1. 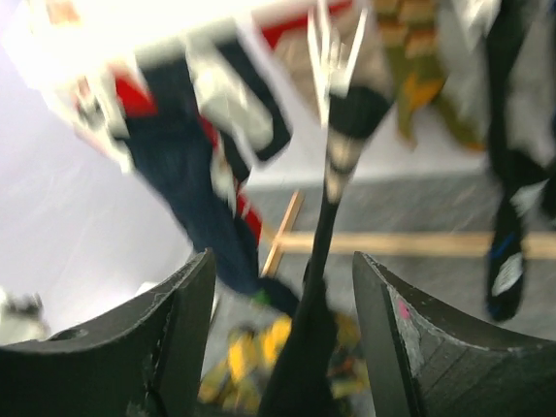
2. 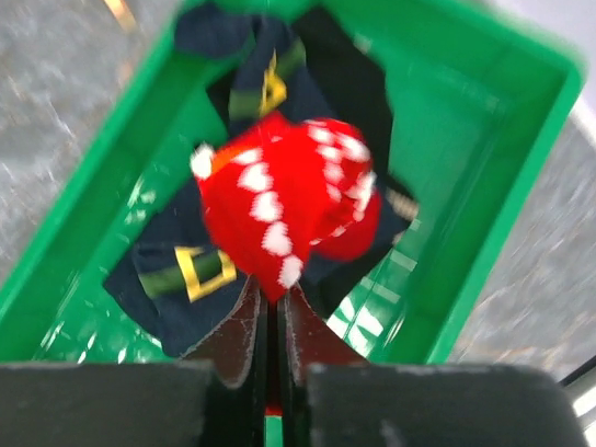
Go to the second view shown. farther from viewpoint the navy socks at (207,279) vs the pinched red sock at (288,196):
The navy socks
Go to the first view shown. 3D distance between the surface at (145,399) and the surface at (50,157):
81.3 centimeters
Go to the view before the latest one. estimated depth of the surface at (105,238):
84.1 centimeters
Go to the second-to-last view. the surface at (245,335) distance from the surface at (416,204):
38.5 centimeters
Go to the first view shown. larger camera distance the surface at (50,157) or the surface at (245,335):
The surface at (50,157)
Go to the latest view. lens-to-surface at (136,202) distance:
30.8 centimeters
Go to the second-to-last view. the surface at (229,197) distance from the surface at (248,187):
75.4 centimeters
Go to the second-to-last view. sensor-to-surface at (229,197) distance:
24.3 centimeters
